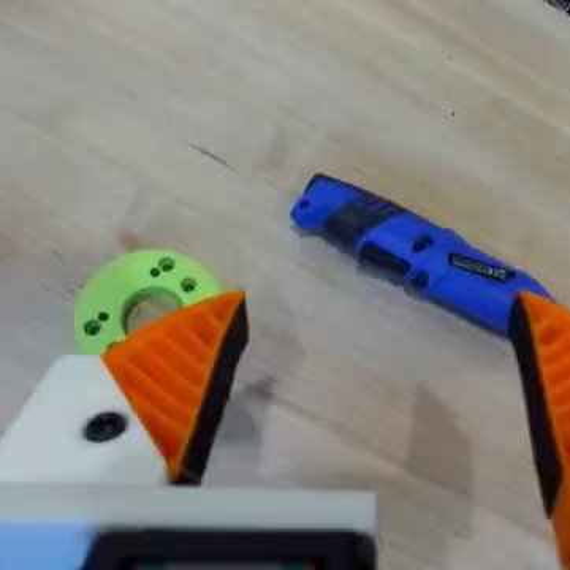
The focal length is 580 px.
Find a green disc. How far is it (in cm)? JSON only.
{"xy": [154, 271], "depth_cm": 36.9}
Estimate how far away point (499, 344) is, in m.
0.431
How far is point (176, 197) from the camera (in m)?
0.404
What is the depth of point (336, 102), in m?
0.462
